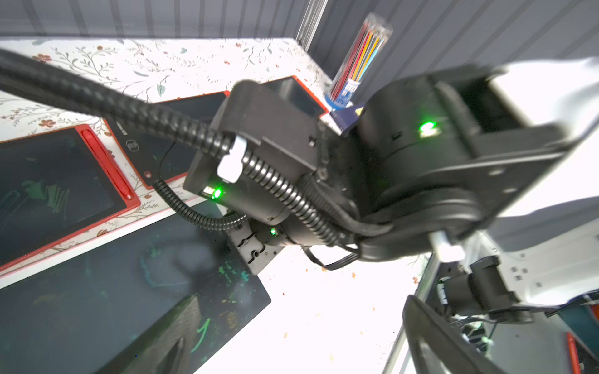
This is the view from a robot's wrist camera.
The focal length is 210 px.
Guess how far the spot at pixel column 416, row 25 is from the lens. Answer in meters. 0.529
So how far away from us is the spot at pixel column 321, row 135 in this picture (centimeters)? 12.0
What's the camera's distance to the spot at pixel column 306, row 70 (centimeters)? 62.9
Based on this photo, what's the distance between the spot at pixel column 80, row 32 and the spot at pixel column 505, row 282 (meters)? 0.806
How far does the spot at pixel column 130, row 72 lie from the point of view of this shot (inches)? 14.6
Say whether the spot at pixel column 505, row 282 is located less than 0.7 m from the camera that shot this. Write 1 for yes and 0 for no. 1
